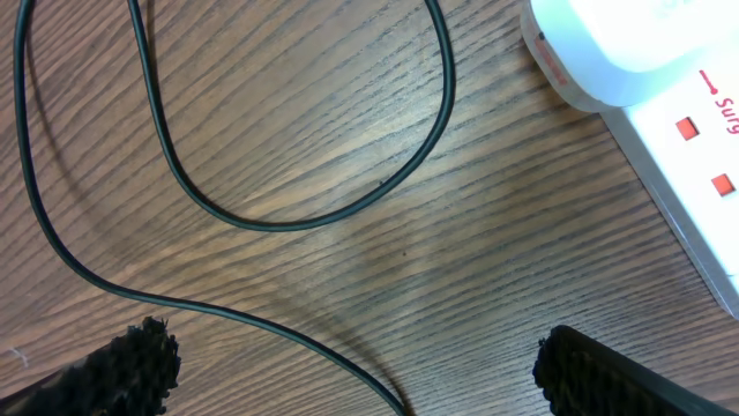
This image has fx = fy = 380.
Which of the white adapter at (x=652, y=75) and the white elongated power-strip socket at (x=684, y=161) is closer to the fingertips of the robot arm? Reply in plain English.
Closer one's the white adapter.
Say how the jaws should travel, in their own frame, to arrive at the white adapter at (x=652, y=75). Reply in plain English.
It's 2.9 inches right, 2.4 inches up and 1.2 inches forward.
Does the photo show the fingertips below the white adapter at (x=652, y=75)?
Yes.
